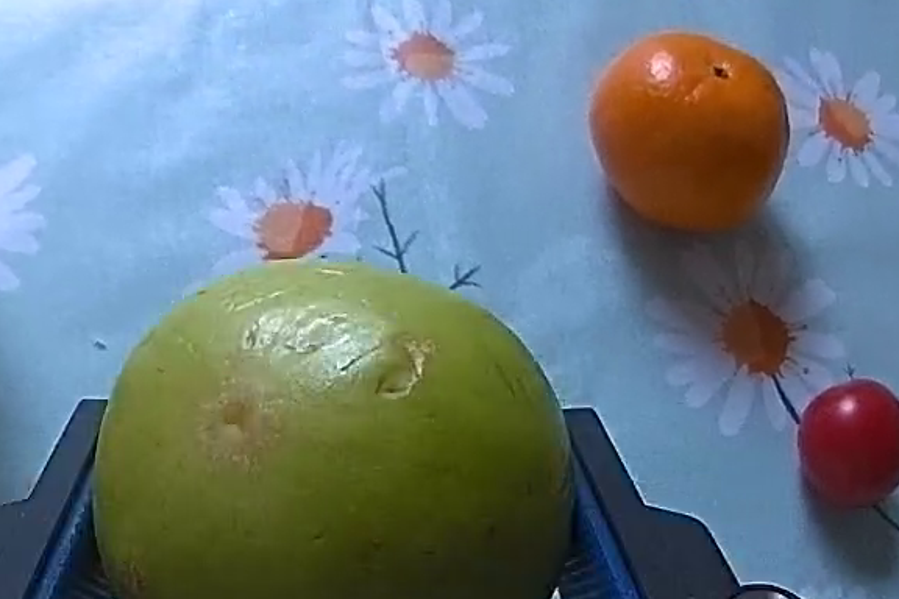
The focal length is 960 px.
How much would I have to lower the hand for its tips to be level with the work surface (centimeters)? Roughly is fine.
~9 centimetres.
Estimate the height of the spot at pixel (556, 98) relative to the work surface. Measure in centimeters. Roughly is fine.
~0 centimetres.
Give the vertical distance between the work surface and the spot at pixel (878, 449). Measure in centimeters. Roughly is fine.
~2 centimetres.
